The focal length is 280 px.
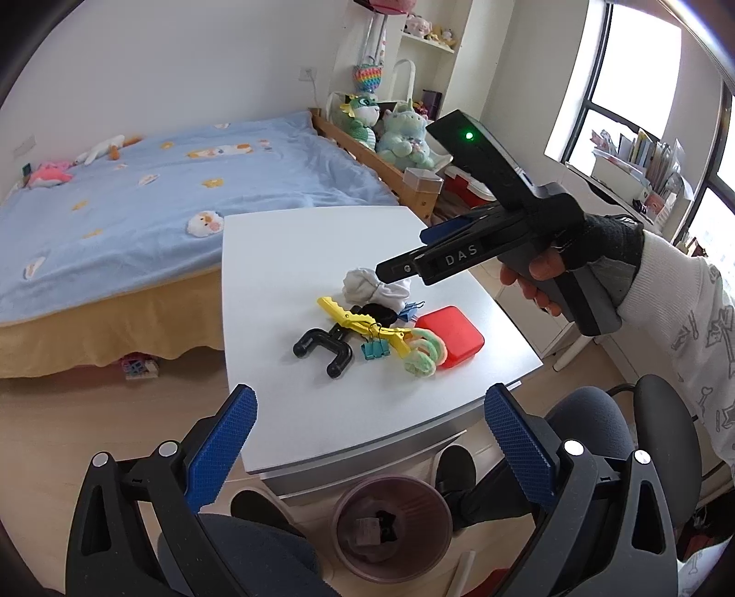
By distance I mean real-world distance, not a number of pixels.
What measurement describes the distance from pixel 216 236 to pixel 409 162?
0.99m

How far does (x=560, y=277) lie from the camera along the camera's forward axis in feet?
0.59

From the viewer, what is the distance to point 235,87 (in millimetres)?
956

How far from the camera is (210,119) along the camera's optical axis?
102.2cm

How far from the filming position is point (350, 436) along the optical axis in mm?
214

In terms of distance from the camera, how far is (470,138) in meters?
0.15

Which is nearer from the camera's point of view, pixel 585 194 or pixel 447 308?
pixel 447 308

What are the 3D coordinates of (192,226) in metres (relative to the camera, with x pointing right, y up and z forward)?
(-0.354, 0.169, 0.461)

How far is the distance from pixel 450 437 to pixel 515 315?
84.6 cm

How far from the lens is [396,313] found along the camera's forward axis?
308 mm

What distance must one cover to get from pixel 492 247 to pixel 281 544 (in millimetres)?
279

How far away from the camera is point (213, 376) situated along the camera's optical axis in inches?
27.51

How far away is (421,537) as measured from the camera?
1.426 ft

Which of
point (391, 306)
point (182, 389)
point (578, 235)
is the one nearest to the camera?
point (578, 235)

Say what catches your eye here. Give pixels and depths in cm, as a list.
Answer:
- bin [391, 528]: 48.9 cm

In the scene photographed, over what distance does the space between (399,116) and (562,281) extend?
1306 mm

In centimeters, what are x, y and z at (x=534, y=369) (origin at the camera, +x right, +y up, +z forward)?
(20.2, -7.2, 30.3)

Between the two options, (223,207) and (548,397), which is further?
(548,397)
